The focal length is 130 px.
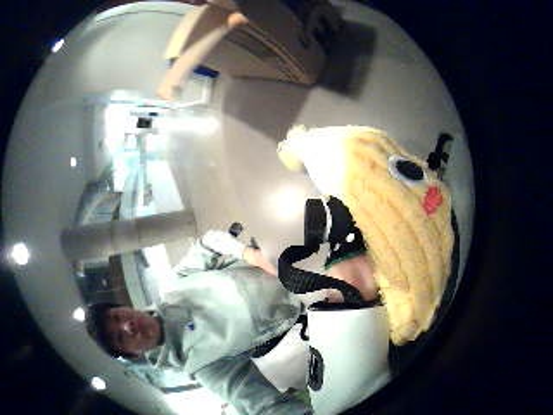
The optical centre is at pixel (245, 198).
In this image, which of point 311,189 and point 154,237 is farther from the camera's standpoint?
point 154,237

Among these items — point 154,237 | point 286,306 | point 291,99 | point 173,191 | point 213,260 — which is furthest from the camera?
point 173,191

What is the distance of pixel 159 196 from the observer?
11.859 feet

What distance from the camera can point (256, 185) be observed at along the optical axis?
0.926 ft

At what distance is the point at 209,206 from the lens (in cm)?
223.2

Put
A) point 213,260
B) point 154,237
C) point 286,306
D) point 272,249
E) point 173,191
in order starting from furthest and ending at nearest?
1. point 173,191
2. point 154,237
3. point 213,260
4. point 286,306
5. point 272,249

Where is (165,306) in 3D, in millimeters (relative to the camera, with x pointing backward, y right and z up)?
(-343, -287, -390)

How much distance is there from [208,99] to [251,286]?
239.7cm

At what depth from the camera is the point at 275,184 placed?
246 mm

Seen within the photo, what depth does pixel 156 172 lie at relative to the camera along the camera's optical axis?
12.997 ft

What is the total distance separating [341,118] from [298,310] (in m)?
0.597

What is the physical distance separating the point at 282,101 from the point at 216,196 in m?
1.863

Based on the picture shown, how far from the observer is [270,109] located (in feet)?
0.753

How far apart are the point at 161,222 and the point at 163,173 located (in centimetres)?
220.9

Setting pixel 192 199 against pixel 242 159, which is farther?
pixel 192 199

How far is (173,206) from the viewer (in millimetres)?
3543

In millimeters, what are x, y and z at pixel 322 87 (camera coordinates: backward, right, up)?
(-151, 121, 175)

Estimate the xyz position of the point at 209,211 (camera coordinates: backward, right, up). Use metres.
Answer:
(-2.267, -0.609, -0.232)

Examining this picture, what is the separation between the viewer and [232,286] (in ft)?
1.301

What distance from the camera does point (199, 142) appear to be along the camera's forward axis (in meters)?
2.161

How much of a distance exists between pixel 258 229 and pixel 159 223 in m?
2.827

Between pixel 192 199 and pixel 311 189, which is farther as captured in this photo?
pixel 192 199

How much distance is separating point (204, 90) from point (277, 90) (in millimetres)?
2173
